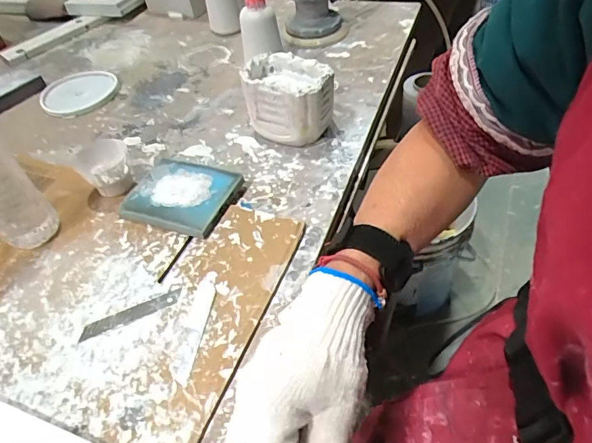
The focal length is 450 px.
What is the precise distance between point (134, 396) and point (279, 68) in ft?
1.415

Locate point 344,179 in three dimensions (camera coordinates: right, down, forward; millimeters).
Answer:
(59, -51, 546)

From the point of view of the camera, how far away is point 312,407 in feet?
0.840

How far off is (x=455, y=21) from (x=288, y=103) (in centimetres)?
204.1

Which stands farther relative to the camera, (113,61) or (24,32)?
(24,32)

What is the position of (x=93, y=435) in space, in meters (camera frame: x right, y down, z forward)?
(-0.163, 0.173, 0.363)

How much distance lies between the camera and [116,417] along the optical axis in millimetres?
371

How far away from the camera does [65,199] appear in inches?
21.93

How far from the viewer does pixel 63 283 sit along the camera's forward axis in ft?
1.550

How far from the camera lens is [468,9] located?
2329 mm

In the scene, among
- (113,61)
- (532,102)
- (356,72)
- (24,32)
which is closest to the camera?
(532,102)

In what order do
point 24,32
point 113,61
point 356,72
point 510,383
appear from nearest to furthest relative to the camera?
point 510,383, point 356,72, point 113,61, point 24,32

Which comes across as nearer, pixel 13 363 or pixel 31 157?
pixel 13 363

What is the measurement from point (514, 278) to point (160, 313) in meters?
1.181

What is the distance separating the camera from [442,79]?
30.9cm

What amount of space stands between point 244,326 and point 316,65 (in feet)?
1.110

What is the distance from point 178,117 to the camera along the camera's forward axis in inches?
26.40

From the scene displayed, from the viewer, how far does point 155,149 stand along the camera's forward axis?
2.042 ft

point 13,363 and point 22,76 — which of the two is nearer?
point 13,363

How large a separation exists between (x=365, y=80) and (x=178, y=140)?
0.297 meters

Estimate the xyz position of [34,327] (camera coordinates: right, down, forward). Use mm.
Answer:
(-256, 103, 440)

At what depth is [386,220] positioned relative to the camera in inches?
12.16

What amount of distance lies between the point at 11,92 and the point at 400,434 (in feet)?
2.482
